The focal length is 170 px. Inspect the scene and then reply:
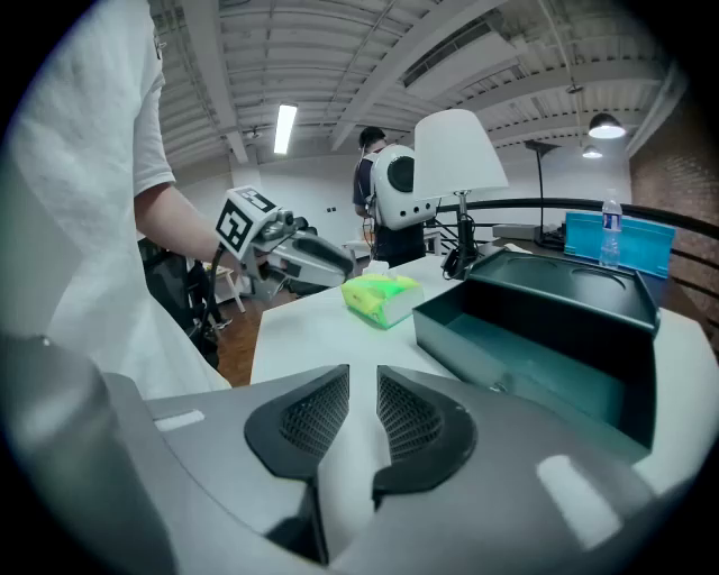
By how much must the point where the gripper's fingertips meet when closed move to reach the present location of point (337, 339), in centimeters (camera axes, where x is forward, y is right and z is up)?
(15.8, -3.2, -3.4)

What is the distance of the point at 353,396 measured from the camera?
16.5 centimetres

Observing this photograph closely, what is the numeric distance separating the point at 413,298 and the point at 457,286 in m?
0.080

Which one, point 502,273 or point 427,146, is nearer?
point 502,273

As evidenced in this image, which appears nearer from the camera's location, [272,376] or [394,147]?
[272,376]

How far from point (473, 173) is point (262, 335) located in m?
0.525

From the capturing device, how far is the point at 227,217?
169 mm

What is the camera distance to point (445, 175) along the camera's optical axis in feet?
0.946

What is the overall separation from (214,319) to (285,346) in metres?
2.904

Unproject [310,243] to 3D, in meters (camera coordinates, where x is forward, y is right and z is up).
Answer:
(0.273, -0.085, 0.072)

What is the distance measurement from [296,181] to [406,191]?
141.16 inches

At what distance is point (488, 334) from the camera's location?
19.5 centimetres

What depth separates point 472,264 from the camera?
22.5 cm

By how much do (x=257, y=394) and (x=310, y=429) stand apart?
0.111ft

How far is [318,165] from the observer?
341.3 cm

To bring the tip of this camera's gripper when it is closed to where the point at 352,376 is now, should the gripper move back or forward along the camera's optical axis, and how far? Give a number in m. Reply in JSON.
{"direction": "forward", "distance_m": 0.085}

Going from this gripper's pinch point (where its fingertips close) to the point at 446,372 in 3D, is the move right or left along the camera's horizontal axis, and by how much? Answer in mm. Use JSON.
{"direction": "right", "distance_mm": 103}

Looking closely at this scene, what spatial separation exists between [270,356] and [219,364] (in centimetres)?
190.5

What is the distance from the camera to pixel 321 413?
8.1 cm

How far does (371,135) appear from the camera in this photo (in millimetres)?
855

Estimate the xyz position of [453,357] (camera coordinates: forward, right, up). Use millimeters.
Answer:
(160, 97, -76)

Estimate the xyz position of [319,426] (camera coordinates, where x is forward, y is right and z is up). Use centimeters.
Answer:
(7.8, -2.4, -7.9)

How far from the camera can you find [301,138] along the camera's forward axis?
9.531ft

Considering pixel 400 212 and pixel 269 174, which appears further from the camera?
pixel 269 174

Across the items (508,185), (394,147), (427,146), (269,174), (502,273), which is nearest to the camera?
(502,273)

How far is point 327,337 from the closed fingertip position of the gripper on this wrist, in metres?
0.179

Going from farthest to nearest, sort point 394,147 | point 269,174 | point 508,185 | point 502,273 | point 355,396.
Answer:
point 269,174 > point 394,147 > point 508,185 > point 502,273 > point 355,396
